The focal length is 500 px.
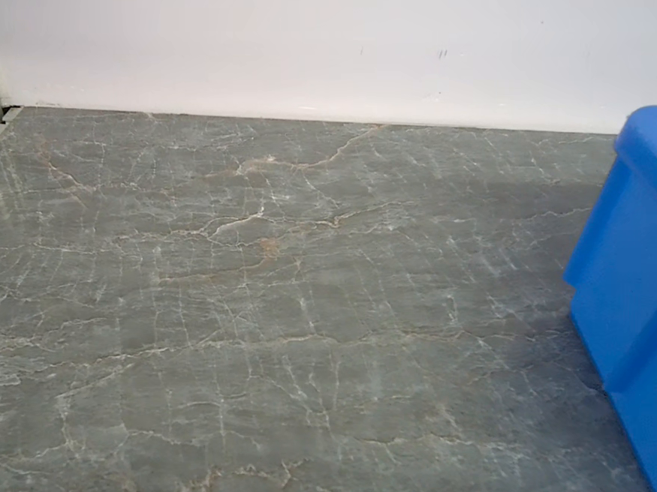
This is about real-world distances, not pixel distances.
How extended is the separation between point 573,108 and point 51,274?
16.91 inches

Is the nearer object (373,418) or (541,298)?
(373,418)

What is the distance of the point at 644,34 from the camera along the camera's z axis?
0.45 m

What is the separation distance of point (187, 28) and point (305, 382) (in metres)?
0.31

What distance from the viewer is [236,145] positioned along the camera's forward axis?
1.271 ft

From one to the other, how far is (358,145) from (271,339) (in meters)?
0.20

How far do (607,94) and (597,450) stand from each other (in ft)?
1.08

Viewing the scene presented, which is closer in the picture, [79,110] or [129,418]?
[129,418]

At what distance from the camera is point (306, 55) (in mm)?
435

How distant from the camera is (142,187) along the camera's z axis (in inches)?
13.22

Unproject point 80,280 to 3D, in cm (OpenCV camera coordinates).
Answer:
(-13.9, 1.8, 26.4)

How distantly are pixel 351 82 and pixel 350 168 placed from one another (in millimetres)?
107

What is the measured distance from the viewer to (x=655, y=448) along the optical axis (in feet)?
0.70

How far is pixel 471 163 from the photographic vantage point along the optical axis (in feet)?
1.30

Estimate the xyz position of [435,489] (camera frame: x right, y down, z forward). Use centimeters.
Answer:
(4.0, 9.0, 20.5)

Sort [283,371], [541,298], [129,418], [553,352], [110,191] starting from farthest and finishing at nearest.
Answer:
[110,191], [541,298], [553,352], [283,371], [129,418]

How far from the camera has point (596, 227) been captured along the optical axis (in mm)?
261

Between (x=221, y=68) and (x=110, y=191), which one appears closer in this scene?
(x=110, y=191)

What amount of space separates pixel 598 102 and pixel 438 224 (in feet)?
0.75

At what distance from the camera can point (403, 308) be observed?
27.7 cm

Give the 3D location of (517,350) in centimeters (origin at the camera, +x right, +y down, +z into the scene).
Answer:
(8.9, 4.9, 26.5)

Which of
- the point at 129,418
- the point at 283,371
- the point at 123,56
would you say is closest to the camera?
the point at 129,418

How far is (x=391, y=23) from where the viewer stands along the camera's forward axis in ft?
1.40
